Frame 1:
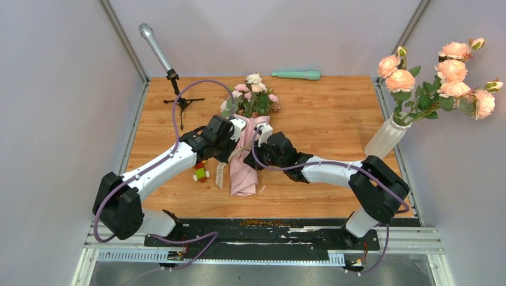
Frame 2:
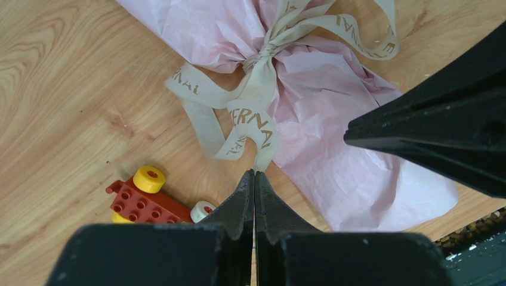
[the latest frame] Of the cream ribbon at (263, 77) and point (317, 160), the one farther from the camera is point (317, 160).
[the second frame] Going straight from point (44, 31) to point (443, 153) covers 12.3 inches.
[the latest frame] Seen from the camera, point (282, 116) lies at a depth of 7.5 inches.
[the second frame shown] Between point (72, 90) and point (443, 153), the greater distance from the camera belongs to point (72, 90).
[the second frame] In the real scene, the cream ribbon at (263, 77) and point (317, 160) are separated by 3.1 inches, point to point.
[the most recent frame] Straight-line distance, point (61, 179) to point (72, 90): 3.8 inches.
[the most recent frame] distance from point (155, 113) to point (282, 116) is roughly 5.0 inches
